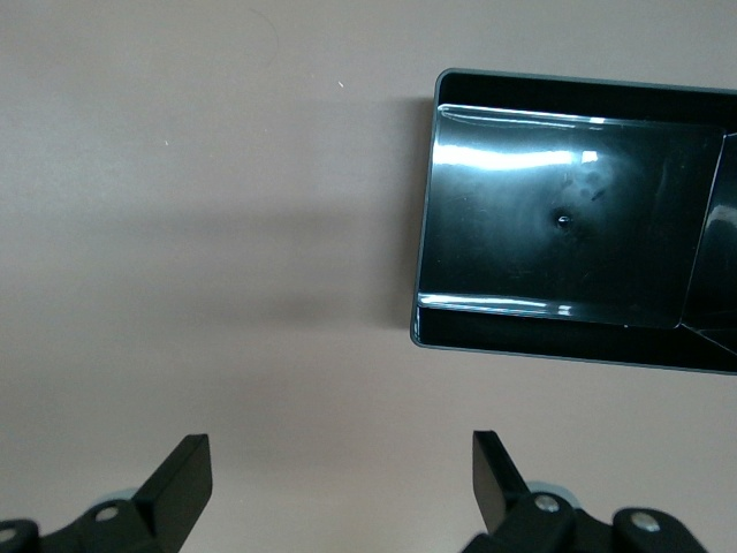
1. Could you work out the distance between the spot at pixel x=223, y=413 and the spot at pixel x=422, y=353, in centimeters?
25.0cm
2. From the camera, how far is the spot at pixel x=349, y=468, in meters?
0.547m
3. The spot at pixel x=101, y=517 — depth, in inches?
4.0in
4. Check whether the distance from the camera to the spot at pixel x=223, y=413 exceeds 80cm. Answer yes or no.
No
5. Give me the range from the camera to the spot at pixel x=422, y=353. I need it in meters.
0.514m
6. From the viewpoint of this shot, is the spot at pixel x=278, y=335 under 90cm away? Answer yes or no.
Yes
